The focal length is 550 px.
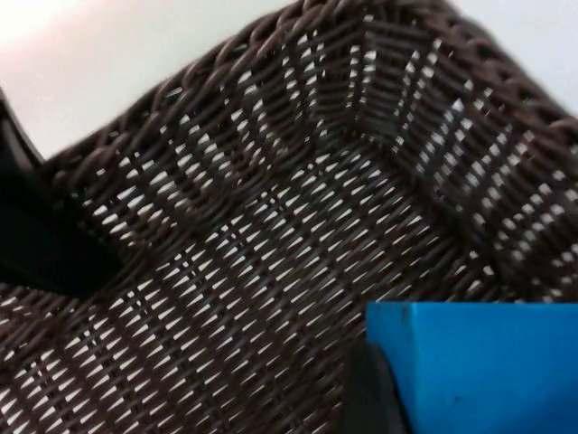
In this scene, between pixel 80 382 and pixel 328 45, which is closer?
pixel 328 45

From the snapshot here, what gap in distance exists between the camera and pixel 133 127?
20.6 centimetres

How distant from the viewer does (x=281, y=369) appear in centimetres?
24.5

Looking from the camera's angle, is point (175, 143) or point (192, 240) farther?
point (192, 240)

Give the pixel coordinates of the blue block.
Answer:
[489,367]

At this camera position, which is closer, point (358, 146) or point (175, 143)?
point (175, 143)

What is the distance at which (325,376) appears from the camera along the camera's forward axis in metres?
0.243

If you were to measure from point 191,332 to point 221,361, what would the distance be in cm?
2.0

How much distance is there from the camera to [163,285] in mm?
263

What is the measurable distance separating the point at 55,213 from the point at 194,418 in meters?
0.109

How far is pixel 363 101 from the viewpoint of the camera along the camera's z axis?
10.11 inches

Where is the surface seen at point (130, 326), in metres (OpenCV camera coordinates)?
(-0.073, 0.044, 0.258)

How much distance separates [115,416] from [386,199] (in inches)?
6.29

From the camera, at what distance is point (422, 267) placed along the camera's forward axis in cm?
25.7

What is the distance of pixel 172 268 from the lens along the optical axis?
0.265 meters

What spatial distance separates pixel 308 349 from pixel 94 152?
0.123 meters

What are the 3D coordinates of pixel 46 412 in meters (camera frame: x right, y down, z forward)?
(-0.107, 0.080, 0.247)

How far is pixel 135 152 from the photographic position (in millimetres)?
210
